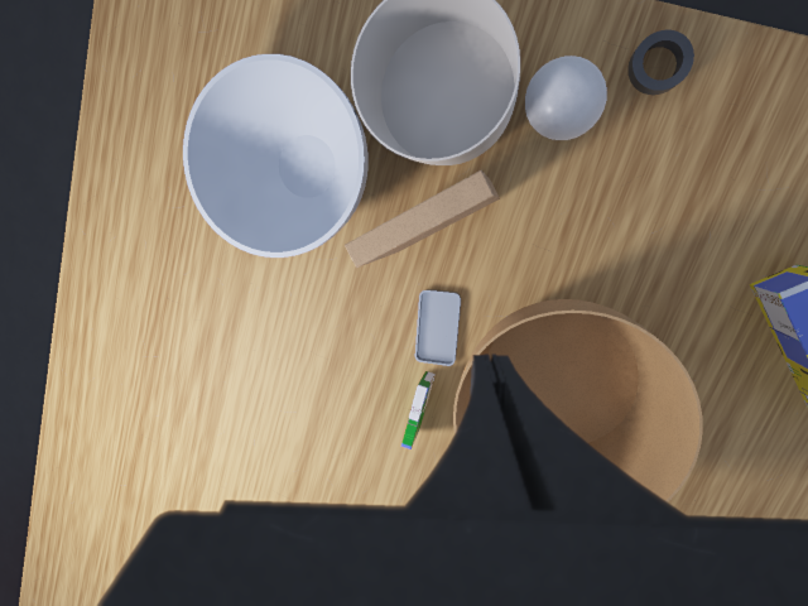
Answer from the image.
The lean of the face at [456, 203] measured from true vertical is 89 deg.
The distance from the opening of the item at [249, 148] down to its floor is 8.3cm.
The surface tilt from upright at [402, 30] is 3 deg.
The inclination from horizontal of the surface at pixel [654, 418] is 78 deg.
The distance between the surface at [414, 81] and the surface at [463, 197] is 19.2cm.
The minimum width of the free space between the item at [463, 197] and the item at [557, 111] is 5.8cm.
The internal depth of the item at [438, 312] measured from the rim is 0.8cm.
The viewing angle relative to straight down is 16 deg.
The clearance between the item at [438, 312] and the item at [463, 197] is 4.8cm.
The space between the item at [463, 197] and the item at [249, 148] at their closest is 2.6cm.
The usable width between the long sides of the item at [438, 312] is 3.9cm.
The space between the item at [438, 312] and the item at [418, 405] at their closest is 1.2cm.
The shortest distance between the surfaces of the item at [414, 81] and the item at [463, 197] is 2.4cm.
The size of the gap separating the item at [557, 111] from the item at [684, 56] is 3.0cm.
